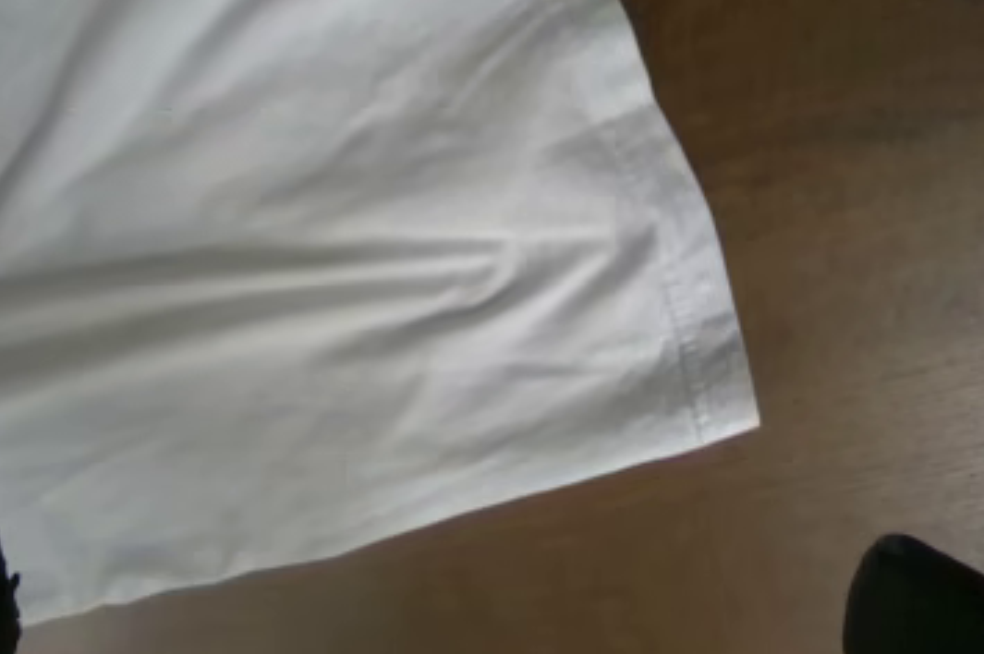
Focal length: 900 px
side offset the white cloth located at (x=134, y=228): 10.7 cm to the left.
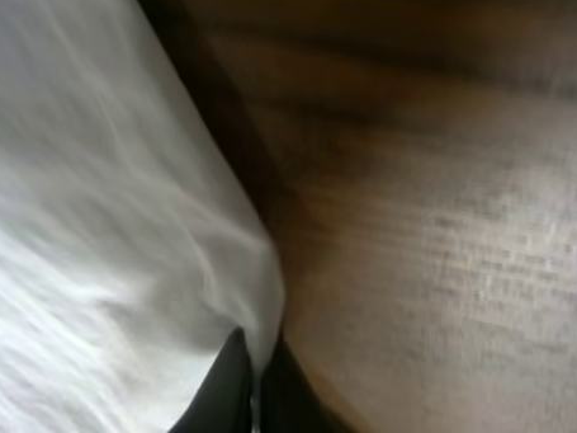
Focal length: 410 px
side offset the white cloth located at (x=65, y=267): 4.6 cm to the left.
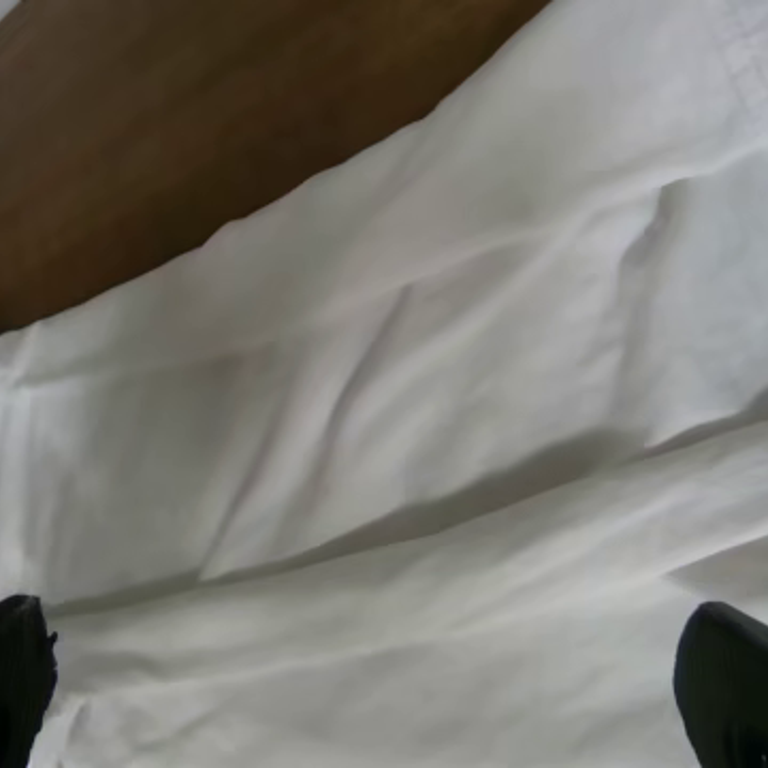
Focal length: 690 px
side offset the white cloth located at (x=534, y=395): 5.7 cm to the right.
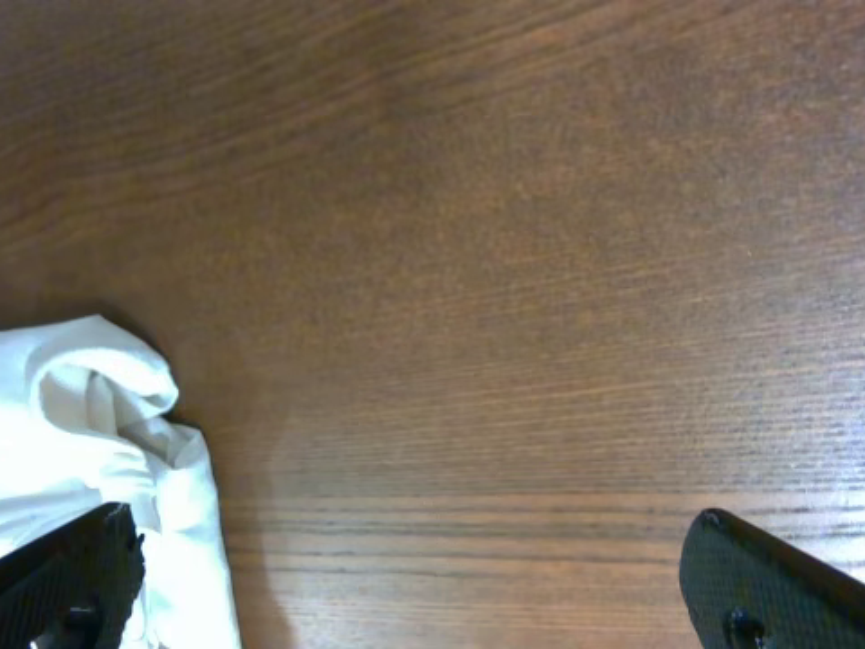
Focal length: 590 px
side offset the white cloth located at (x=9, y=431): 17.5 cm to the left.
